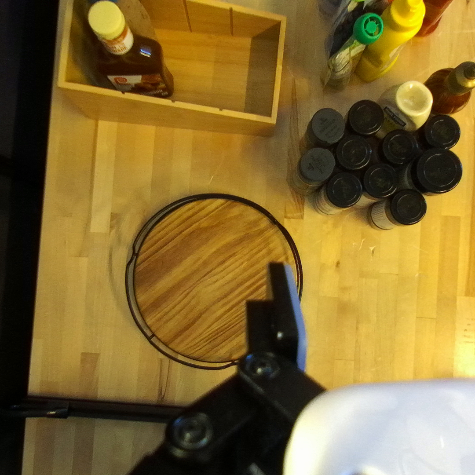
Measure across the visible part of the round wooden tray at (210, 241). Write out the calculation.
Physical size ≈ 24.5 cm
Edges: (147, 338), (267, 211)
Size in the image = √((267 - 147)² + (338 - 211)²) = 175 px
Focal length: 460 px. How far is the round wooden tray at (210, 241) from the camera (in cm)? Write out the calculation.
Depth = focal length × physical size / size in the image = 460 × 24.5 / 175 = 64.4 cm
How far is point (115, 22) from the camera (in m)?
0.47
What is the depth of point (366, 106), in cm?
56.5
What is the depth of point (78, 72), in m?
0.59
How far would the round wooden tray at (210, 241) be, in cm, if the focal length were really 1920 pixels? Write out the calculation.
Depth = focal length × physical size / size in the image = 1920 × 24.5 / 175 = 268.8 cm
